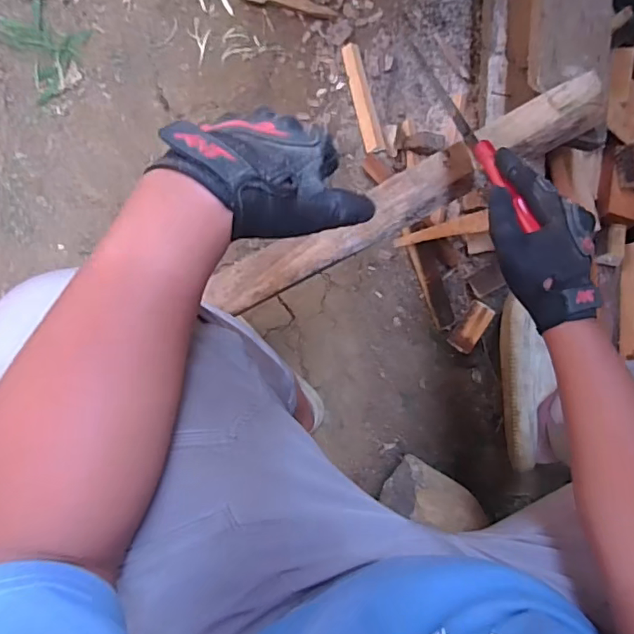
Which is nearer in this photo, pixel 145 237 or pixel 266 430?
pixel 145 237

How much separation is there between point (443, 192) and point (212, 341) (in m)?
0.368

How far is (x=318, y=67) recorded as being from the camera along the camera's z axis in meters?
0.913

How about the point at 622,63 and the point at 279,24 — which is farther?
the point at 279,24

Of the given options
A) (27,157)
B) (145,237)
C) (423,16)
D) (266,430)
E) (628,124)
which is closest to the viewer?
(145,237)

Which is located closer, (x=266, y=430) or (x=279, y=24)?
(x=266, y=430)

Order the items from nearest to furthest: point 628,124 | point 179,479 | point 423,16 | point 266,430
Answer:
point 179,479
point 266,430
point 628,124
point 423,16

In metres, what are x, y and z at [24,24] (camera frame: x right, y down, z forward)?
(-0.463, -0.474, 0.994)

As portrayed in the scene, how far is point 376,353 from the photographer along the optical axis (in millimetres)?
873

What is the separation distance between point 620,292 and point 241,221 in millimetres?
657

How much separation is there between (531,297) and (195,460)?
316 mm

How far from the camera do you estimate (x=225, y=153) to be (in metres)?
0.318

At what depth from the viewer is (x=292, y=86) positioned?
91.8 cm

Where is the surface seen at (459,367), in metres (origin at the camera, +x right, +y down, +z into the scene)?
(0.246, 0.088, 0.840)

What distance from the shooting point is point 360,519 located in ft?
1.474

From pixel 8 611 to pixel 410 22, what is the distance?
36.75 inches

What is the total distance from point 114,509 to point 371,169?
27.31 inches

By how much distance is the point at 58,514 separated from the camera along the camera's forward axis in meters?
0.306

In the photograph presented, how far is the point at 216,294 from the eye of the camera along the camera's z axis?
74.3 cm

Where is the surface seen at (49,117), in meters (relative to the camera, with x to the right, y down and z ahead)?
(-0.430, -0.327, 0.990)

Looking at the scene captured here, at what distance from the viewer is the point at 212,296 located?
74.5 cm

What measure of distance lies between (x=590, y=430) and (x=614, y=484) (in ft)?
0.156

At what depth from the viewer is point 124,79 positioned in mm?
971
